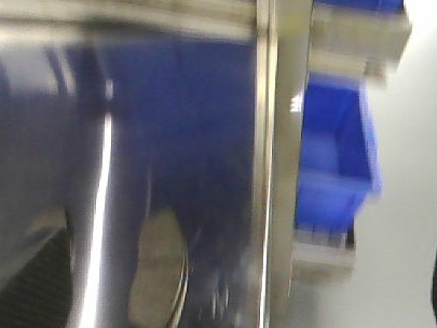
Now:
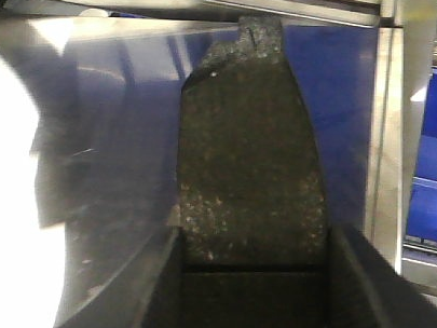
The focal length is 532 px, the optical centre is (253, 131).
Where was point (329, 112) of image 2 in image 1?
[209, 117]
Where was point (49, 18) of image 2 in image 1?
out of view
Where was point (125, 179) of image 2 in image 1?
[0, 193]
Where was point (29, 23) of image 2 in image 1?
out of view
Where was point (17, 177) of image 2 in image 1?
out of view
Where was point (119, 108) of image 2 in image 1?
out of view
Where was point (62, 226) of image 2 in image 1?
out of view
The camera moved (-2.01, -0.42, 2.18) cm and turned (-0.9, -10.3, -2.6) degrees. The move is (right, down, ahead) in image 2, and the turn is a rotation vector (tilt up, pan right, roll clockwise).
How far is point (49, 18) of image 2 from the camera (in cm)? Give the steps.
In image 1: out of view, so can't triangulate
Depth by eye ~ 68.5 cm
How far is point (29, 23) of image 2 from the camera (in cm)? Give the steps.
In image 1: out of view, so can't triangulate
Depth by eye ~ 67.8 cm
